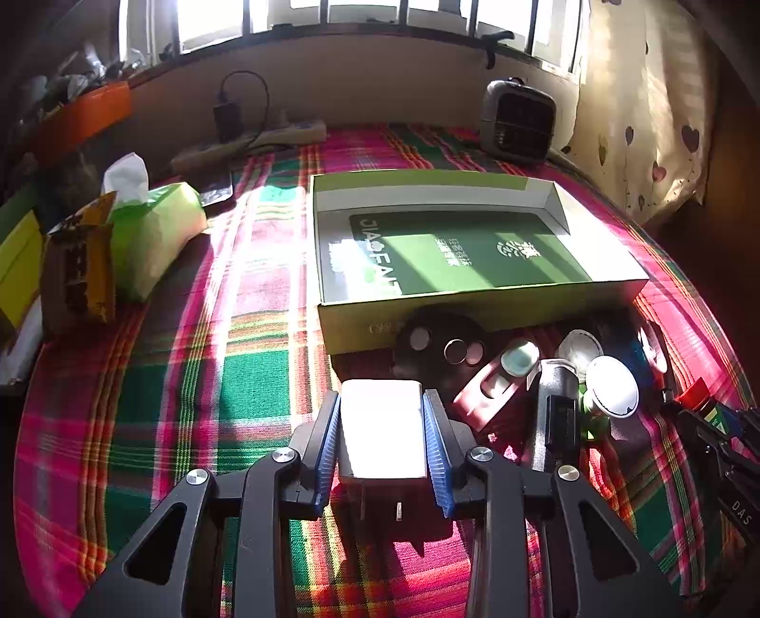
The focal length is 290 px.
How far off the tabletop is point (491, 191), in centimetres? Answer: 1.9 cm
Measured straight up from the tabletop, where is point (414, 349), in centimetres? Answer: 2.1 cm
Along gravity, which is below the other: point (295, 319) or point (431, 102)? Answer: Point (295, 319)
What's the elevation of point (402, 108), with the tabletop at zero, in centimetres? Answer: 3.5 cm
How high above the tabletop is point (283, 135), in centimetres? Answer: 1.9 cm
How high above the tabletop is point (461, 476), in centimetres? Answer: 4.1 cm
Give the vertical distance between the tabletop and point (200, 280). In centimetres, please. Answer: 0.0 cm
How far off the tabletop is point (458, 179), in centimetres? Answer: 2.8 cm
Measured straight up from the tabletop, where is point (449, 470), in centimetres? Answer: 4.2 cm
